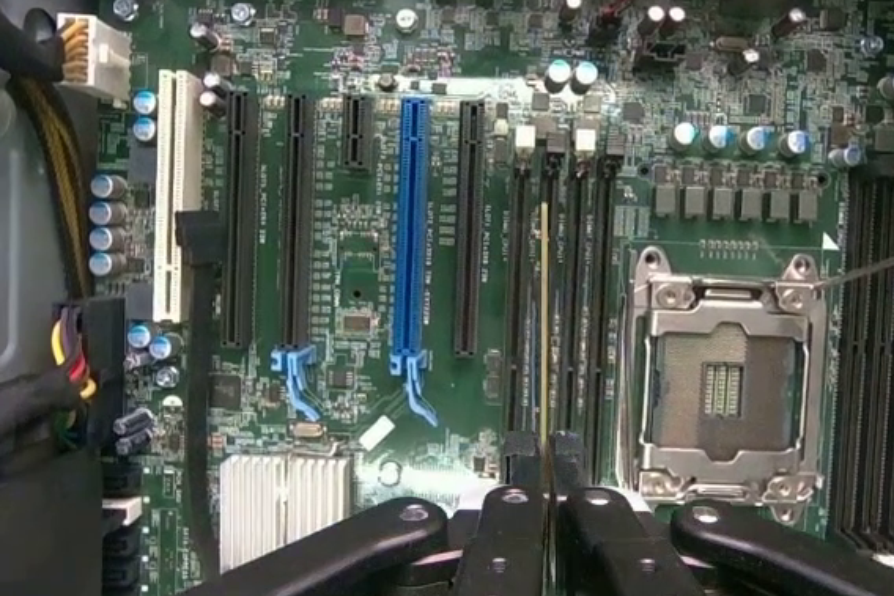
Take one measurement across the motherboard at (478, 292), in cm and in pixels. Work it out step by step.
Real size ~ 27.2 cm
Endpoints: (99, 289), (842, 295)
Size in the image = sqrt((842 - 99)**2 + (295 - 289)**2) = 743 px
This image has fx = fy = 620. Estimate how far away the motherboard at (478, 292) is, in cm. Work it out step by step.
Distance from the camera = focal length * real size / size in the image = 620 * 27.2 / 743 = 22.7 cm
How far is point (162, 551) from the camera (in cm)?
22.6
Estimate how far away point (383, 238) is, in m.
0.225
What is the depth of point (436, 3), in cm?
22.3
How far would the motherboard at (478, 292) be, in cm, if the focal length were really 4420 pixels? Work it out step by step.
Distance from the camera = focal length * real size / size in the image = 4420 * 27.2 / 743 = 161.8 cm
